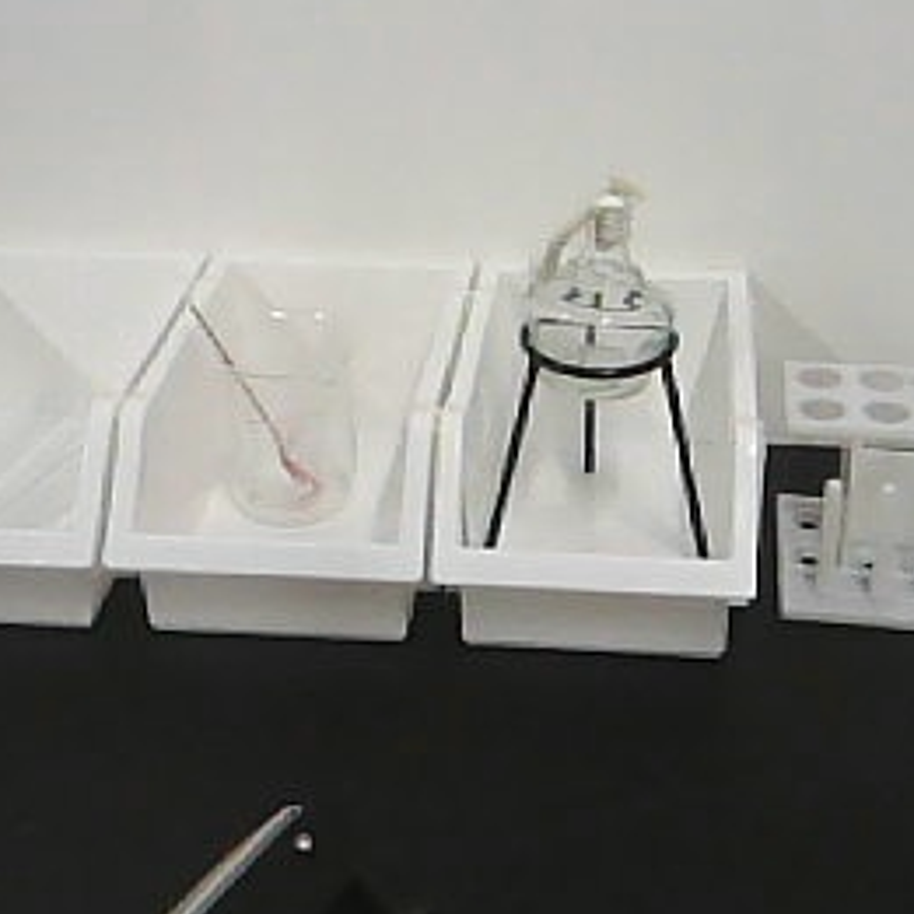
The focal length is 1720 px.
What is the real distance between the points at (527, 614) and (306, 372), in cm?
24.4
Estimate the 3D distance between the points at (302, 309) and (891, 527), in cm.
35.7
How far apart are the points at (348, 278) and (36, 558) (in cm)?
25.4
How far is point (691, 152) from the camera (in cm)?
96.2
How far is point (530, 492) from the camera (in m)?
0.974
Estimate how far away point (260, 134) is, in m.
0.983
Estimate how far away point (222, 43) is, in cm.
95.6
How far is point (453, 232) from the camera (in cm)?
99.9
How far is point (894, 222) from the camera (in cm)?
96.1
